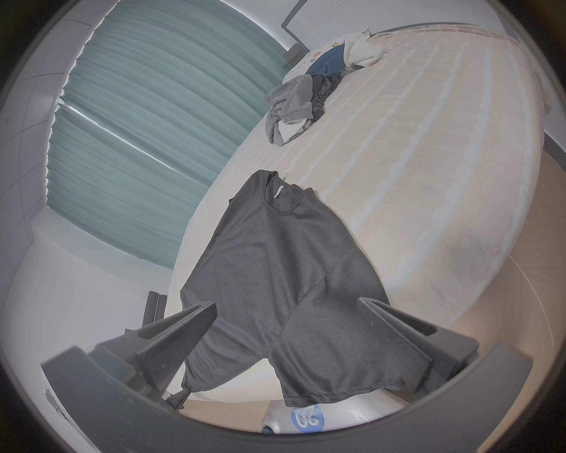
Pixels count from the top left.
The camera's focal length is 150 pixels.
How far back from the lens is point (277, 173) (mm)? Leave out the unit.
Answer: 381
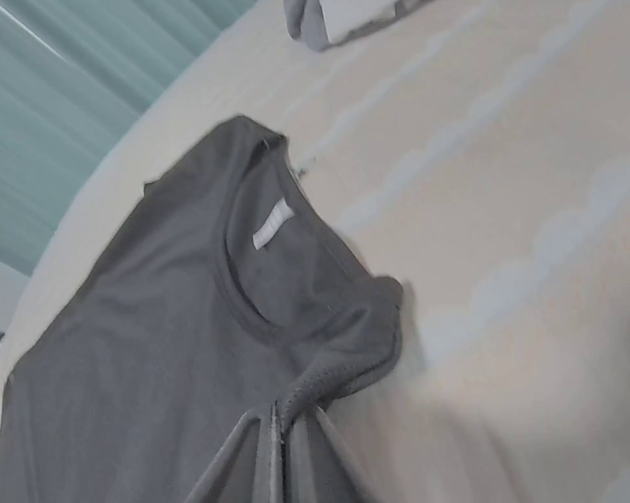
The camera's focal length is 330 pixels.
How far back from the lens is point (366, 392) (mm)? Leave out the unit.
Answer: 117
